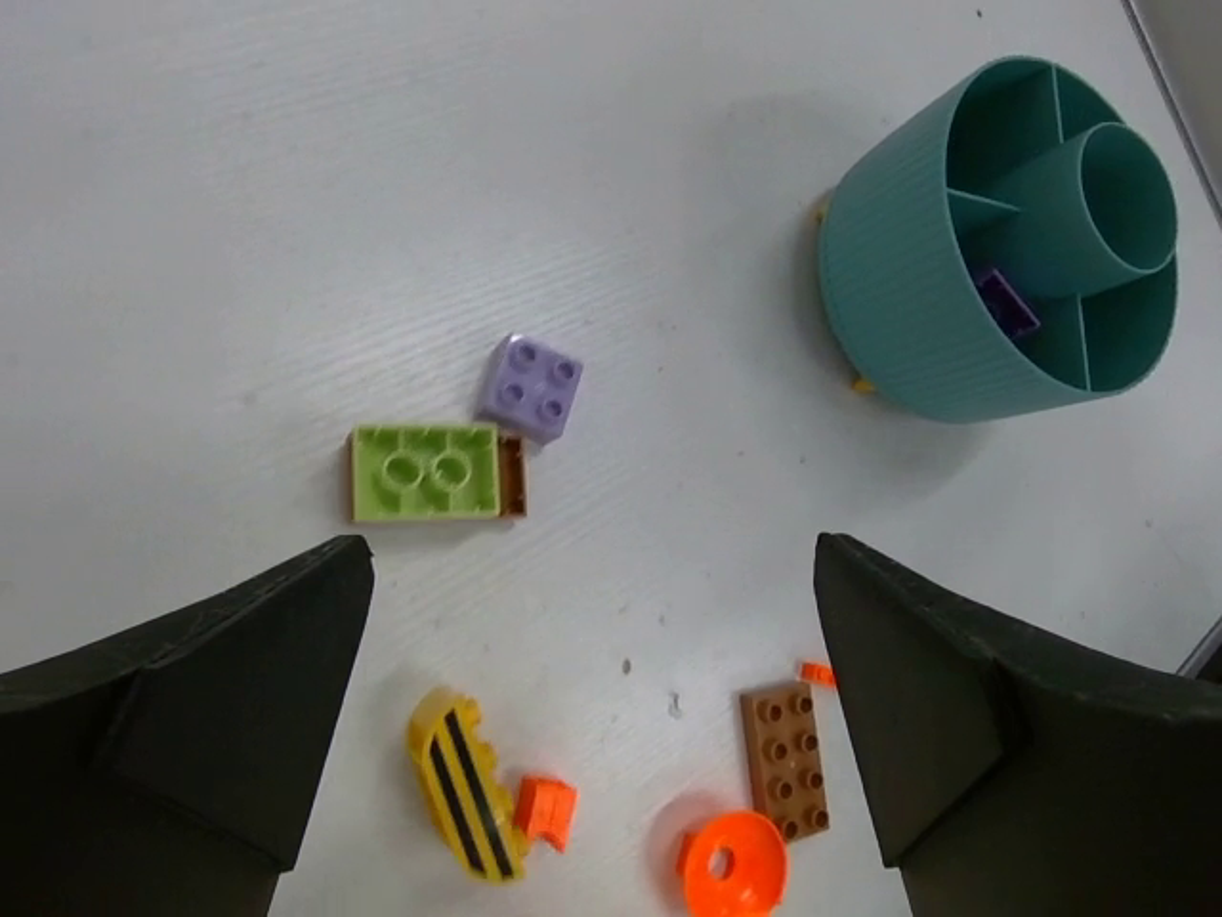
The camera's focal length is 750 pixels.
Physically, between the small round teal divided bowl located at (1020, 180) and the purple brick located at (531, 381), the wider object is the small round teal divided bowl.
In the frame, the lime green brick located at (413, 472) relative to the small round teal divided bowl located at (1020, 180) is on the left.
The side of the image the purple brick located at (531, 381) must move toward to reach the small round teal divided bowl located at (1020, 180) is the right.
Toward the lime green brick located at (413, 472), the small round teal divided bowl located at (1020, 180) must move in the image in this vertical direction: down.
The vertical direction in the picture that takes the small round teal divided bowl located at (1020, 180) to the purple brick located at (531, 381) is down.
